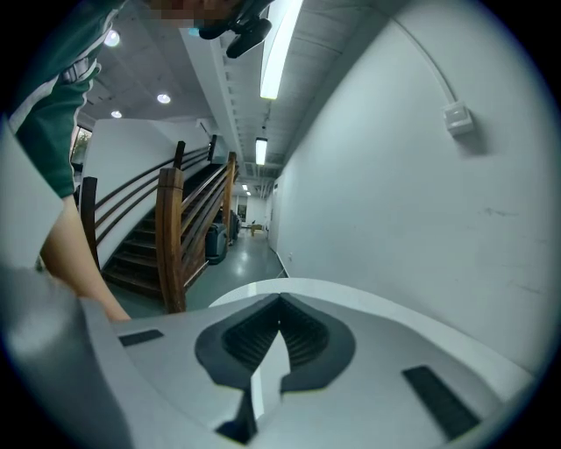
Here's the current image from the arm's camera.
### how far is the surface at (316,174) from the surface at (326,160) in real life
about 0.21 metres

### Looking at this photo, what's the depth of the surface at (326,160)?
about 1.05 metres

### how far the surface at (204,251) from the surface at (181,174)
about 1.55 metres

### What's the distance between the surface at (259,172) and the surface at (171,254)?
about 3.56 metres

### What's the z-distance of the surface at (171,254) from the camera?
about 0.90 metres

